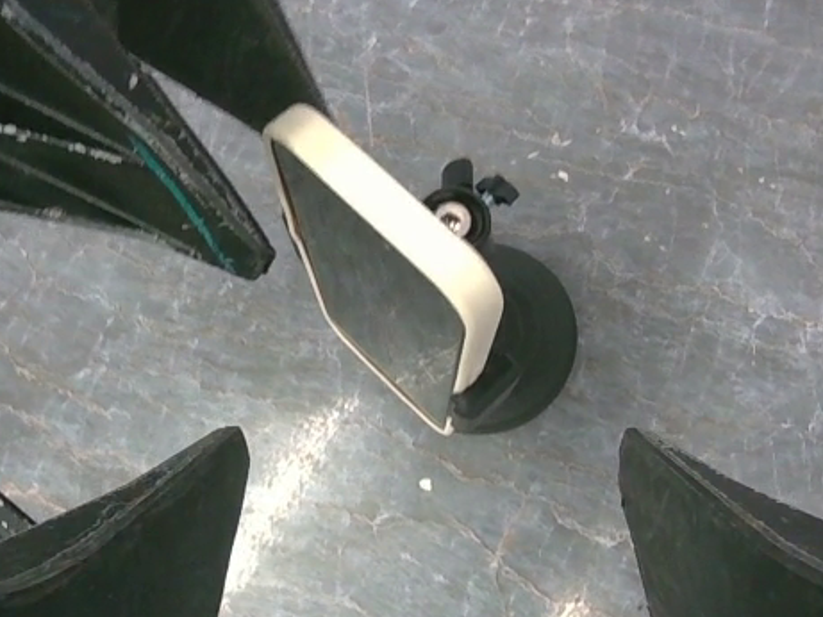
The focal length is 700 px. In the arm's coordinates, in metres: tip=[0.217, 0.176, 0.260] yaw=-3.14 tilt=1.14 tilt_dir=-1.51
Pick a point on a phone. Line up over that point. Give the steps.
Phone: at (386, 275)
Going straight down, the gripper lands at: (490, 505)
Offset right in the image ≈ -0.013 m
Offset up in the image ≈ 0.044 m
Image right, in the arm's axes = (cos(yaw), sin(yaw)) = (cos(-3.14), sin(-3.14)) = (-1.000, -0.002)
Image up, in the arm's axes = (-sin(yaw), cos(yaw)) = (0.002, -1.000)
Move = offset right * image right + offset up * image up = -0.013 * (-1.000, -0.002) + 0.044 * (0.002, -1.000) = (0.013, -0.044) m
Target = tip + move = (0.217, 0.176) + (0.013, -0.044) = (0.230, 0.132) m
Distance to move = sqrt(0.013^2 + (-0.044)^2) = 0.046 m
Lined up before the move (within 0.02 m)? 0.046 >= 0.02, so no
